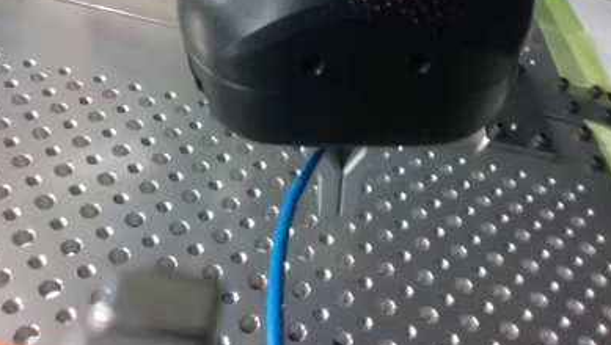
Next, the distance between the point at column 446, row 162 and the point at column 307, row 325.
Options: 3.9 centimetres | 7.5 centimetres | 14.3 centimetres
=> 14.3 centimetres
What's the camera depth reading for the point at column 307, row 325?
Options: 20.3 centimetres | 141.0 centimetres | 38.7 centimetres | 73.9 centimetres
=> 20.3 centimetres
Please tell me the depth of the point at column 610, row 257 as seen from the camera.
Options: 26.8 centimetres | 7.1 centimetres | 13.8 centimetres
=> 26.8 centimetres
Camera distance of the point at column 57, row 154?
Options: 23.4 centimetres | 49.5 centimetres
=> 23.4 centimetres
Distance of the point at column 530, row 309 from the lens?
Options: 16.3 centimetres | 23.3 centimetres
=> 23.3 centimetres
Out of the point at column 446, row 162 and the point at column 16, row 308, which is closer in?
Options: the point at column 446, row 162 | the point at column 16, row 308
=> the point at column 16, row 308
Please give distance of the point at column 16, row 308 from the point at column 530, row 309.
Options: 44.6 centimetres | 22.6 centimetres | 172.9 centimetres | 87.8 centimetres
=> 22.6 centimetres
